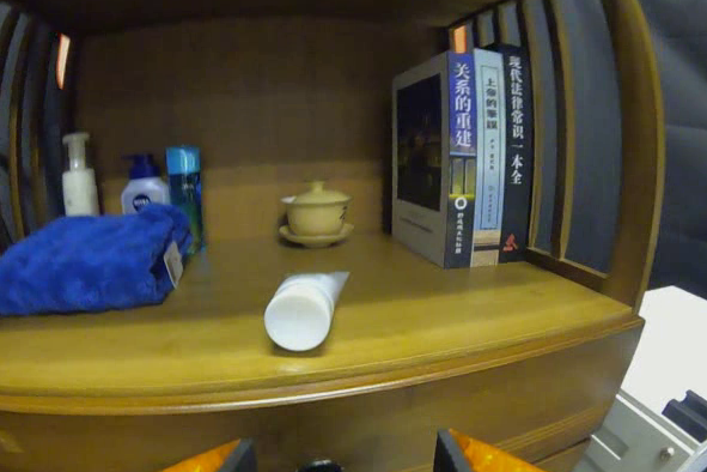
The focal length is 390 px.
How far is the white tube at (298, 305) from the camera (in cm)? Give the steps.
Real span: about 3.7 cm
Edges: (271, 297), (333, 317)
Span in the image = sqrt((333 - 271)^2 + (317 - 297)^2) = 65 px
Distance from the camera = focal length * real span / span in the image = 390 * 3.7 / 65 = 22.2 cm
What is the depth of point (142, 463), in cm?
19.3
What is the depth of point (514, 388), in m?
0.244
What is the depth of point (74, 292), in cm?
25.6
